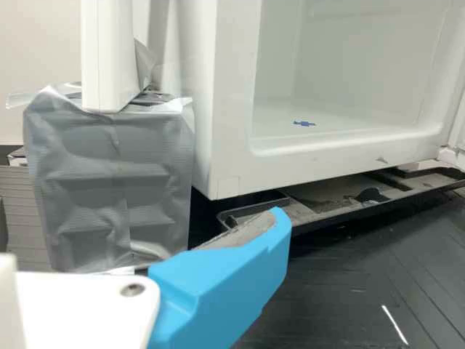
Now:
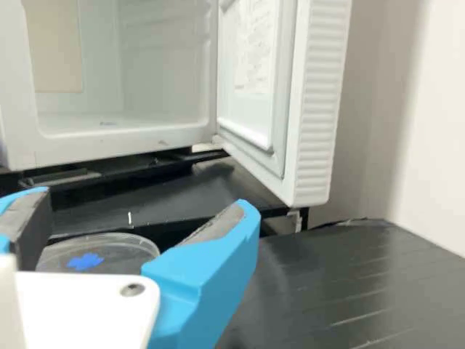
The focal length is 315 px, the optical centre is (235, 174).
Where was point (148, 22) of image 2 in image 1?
out of view
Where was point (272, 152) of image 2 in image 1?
out of view
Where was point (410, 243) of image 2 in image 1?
out of view
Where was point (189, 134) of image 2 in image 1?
[413, 147]
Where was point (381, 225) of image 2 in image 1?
out of view
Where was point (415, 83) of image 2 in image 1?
out of view
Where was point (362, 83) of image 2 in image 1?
out of view
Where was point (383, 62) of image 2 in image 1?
out of view
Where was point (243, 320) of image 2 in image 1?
out of view
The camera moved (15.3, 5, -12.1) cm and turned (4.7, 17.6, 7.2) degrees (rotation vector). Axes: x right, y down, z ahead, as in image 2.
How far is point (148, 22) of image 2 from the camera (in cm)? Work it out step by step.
In image 1: out of view, so can't triangulate
Depth ≈ 59.8 cm
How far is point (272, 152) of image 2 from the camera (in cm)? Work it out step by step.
In image 1: out of view, so can't triangulate
Depth ≈ 29.6 cm
